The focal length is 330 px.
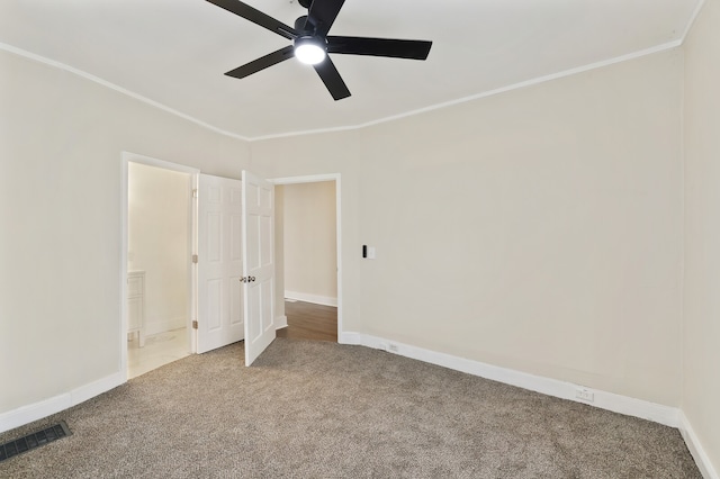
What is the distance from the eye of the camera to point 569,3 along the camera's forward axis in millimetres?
1922

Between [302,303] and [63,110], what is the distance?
4.80 m

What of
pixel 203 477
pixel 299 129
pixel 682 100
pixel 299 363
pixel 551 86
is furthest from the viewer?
pixel 299 129

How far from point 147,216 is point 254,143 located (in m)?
1.73

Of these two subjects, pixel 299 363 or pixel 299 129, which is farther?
pixel 299 129

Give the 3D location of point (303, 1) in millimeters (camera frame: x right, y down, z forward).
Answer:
(-309, -1294, 1808)

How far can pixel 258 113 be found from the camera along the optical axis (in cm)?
357

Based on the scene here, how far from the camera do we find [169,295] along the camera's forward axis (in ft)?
15.3

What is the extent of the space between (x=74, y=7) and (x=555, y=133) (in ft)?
11.3

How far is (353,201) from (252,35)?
2.17m

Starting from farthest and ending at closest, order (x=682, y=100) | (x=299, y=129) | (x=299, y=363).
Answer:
(x=299, y=129)
(x=299, y=363)
(x=682, y=100)

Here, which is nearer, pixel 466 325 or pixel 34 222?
pixel 34 222

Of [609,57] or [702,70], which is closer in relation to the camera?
[702,70]

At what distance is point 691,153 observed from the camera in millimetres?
2129

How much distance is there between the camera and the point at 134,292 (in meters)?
4.06

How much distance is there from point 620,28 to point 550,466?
2.74 metres

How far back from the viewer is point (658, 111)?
2354mm

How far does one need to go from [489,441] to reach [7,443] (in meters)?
3.10

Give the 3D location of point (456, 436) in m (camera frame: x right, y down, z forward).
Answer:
(0.64, 1.31, 2.20)

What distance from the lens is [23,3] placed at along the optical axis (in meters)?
1.93

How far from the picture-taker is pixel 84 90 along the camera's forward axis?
2.72m

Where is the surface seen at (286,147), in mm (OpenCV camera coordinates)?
(-951, -1183, 4289)

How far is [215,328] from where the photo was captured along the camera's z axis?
12.8 feet
